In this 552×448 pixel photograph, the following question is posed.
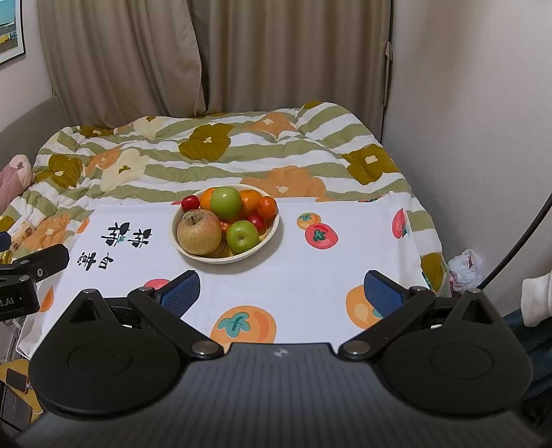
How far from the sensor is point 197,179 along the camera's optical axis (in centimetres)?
91.7

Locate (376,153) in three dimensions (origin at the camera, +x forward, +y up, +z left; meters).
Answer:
(0.948, 0.228, -0.384)

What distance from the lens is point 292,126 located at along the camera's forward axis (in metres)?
1.226

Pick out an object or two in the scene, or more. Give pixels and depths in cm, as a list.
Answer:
- green apple (242, 235): 39.6 cm
- striped floral quilt (214, 152): 101.4 cm
- white cloth (293, 269): 40.4 cm

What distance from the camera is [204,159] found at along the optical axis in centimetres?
101.9

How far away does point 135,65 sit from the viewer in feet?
3.664

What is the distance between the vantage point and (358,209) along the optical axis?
50.8 centimetres

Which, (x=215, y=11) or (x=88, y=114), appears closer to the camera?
(x=215, y=11)

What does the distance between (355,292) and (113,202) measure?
89.7cm

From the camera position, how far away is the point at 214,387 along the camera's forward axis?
0.139 feet

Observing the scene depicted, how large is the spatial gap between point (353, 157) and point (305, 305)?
0.777m

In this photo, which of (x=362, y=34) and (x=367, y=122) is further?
(x=367, y=122)

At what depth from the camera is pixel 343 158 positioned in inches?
38.38

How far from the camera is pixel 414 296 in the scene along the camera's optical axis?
0.081 metres

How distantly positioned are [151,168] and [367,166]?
847 millimetres

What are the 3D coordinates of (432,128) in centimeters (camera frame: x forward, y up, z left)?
(91.9, 35.7, -65.5)

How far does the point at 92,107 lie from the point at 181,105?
0.712 meters

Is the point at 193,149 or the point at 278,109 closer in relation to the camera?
the point at 193,149
